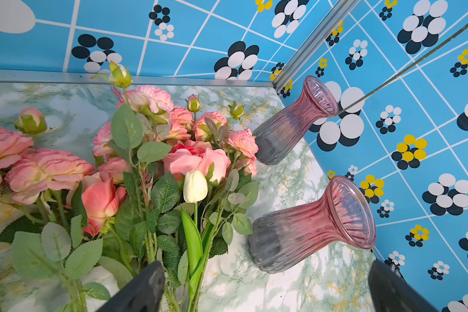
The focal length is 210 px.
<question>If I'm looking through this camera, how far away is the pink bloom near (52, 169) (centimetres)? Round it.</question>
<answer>approx. 24 centimetres</answer>
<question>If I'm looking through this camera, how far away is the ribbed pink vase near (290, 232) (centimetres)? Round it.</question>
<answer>approx. 33 centimetres</answer>
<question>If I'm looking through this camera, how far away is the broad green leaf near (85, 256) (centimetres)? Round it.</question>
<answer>approx. 24 centimetres</answer>
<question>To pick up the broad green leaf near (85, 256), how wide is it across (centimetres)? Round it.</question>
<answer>approx. 3 centimetres</answer>
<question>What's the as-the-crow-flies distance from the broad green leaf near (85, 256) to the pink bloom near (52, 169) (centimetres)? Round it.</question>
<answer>approx. 10 centimetres</answer>
